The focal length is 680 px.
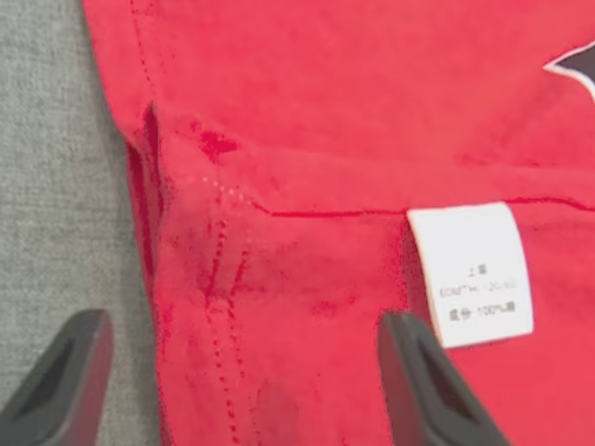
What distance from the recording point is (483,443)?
80mm

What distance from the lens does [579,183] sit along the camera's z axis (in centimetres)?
18.8

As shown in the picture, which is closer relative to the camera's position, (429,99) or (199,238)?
(199,238)

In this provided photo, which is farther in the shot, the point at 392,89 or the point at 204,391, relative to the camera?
the point at 392,89

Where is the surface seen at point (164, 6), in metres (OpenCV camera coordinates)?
(-0.032, -0.051, 0.164)

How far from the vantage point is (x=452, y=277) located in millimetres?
156

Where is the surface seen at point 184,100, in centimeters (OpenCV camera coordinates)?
(-2.5, -2.8, 15.5)

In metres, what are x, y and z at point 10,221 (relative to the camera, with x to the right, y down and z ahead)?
(-0.057, 0.000, 0.129)

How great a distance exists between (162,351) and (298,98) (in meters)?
0.074

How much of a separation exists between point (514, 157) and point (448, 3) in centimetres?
5.0

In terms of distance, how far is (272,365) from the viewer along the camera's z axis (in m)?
0.140

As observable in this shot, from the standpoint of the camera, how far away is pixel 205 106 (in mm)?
157

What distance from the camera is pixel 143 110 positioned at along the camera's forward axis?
14.8cm

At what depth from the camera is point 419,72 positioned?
19.0 cm

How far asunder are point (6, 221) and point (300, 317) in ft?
0.213

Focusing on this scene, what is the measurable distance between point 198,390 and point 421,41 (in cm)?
11.8

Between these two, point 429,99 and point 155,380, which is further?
point 429,99

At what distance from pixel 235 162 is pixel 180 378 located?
0.160ft

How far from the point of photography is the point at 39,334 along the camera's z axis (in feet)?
0.407

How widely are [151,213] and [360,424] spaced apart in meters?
0.064

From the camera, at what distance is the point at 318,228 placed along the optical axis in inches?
5.79
